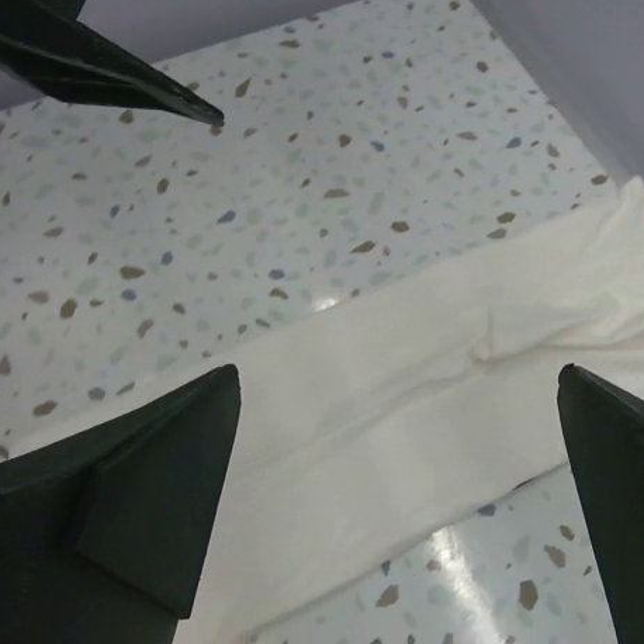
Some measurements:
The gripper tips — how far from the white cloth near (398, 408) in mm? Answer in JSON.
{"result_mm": 354}
